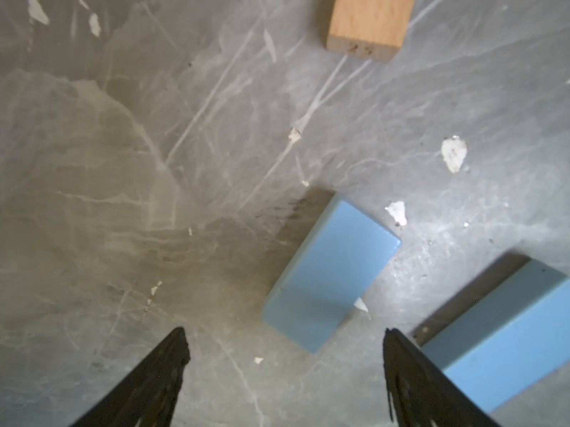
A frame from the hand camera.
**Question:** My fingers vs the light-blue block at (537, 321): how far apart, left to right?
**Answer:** In the left-right direction, the light-blue block at (537, 321) is displaced from the claw by 98 mm to the right.

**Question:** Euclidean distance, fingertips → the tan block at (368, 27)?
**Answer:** The tan block at (368, 27) sits 111 mm from the gripper's fingertips.

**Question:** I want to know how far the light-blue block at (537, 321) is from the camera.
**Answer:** The photo places the light-blue block at (537, 321) at a depth of 91 mm.

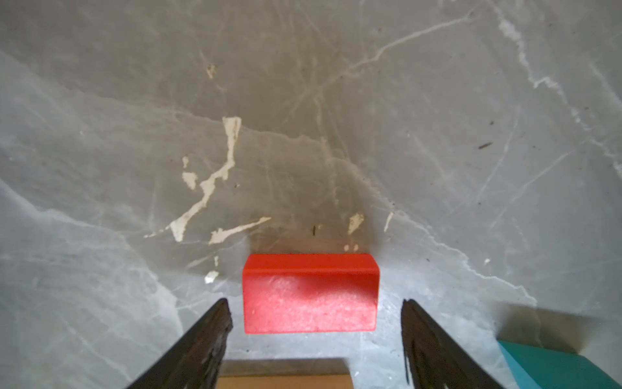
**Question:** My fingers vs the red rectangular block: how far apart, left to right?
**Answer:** In the left-right direction, the red rectangular block is displaced from the claw by 3 mm to the left.

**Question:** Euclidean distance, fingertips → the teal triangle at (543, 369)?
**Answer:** The teal triangle at (543, 369) sits 122 mm from the gripper's fingertips.

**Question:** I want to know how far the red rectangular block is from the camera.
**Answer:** The photo places the red rectangular block at a depth of 95 mm.

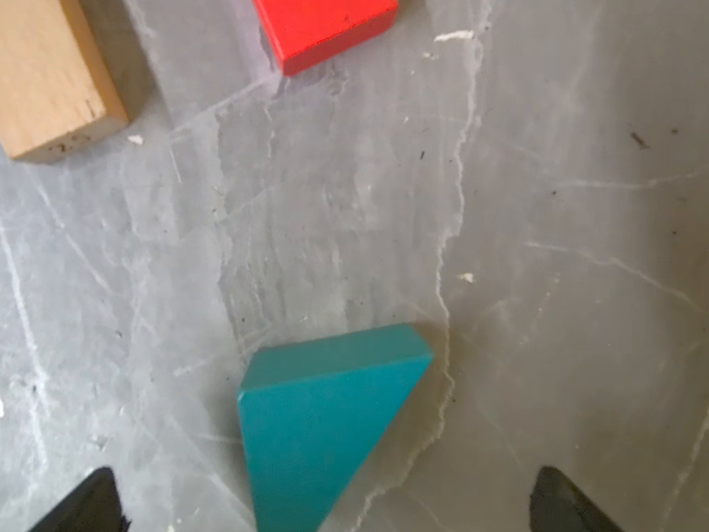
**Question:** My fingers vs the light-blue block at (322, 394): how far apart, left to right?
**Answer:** In the left-right direction, the light-blue block at (322, 394) is displaced from the claw by 3 mm to the right.

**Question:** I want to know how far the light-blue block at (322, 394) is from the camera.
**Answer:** The photo places the light-blue block at (322, 394) at a depth of 104 mm.

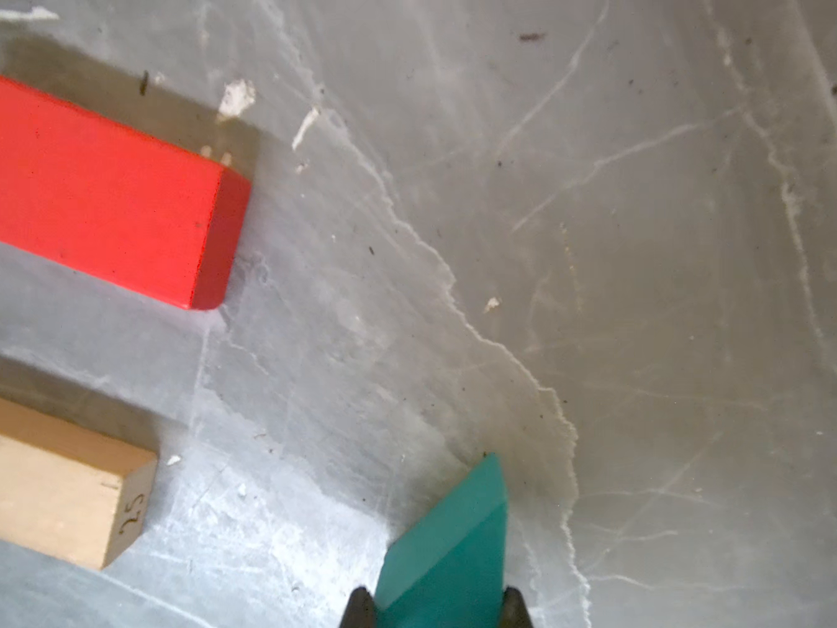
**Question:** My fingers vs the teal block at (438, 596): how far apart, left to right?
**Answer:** In the left-right direction, the teal block at (438, 596) is displaced from the claw by 3 mm to the right.

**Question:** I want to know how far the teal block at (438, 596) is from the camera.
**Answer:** The photo places the teal block at (438, 596) at a depth of 85 mm.

